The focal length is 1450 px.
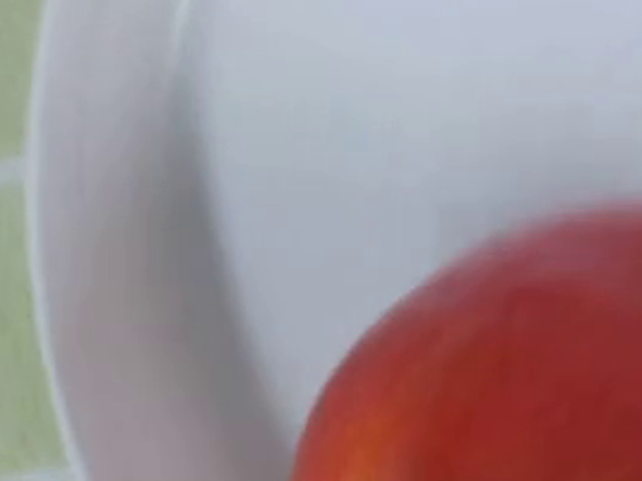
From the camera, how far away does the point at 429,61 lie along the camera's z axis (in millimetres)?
196

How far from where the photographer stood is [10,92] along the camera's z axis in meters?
0.202

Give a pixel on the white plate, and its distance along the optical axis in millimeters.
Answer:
(518, 27), 195 millimeters

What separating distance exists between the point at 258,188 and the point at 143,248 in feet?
0.058

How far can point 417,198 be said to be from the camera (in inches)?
7.68

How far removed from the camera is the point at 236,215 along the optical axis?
7.71 inches

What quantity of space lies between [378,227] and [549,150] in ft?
0.081

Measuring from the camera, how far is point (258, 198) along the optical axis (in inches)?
7.72

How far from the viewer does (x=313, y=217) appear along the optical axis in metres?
0.196

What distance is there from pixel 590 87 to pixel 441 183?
2.3 centimetres

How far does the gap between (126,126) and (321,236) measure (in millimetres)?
29

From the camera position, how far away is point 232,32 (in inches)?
7.74

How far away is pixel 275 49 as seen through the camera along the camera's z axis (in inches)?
7.74

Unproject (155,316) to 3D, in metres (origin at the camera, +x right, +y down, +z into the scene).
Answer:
(-0.022, 0.010, 0.190)

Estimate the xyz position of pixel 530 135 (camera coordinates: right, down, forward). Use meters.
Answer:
(0.028, -0.014, 0.195)
